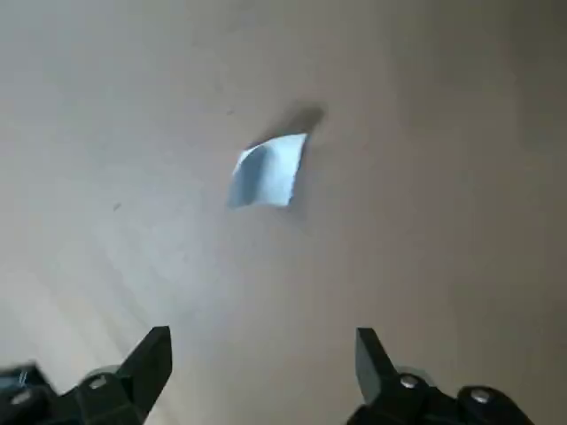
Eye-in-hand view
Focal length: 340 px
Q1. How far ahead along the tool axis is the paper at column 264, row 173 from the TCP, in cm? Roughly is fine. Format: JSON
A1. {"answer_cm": 14}

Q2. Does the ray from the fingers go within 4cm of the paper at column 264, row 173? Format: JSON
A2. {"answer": false}

